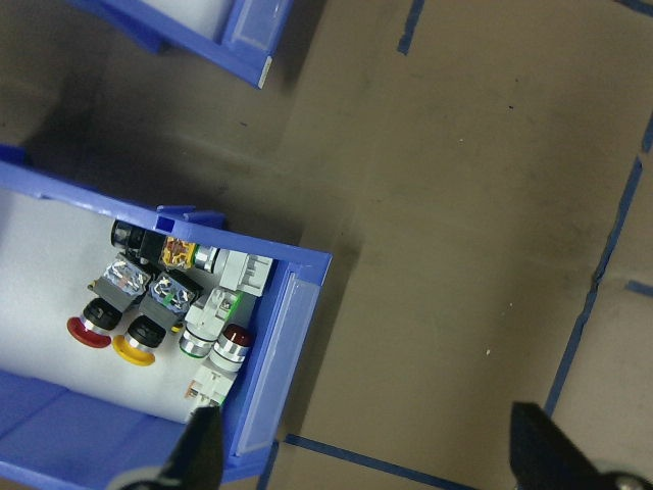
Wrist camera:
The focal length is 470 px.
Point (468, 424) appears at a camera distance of forty-five centimetres.
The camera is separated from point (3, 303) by forty-two centimetres.
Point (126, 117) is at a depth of forty-three centimetres.
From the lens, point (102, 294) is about thirty-eight centimetres away.
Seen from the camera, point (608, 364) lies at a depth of forty-four centimetres.
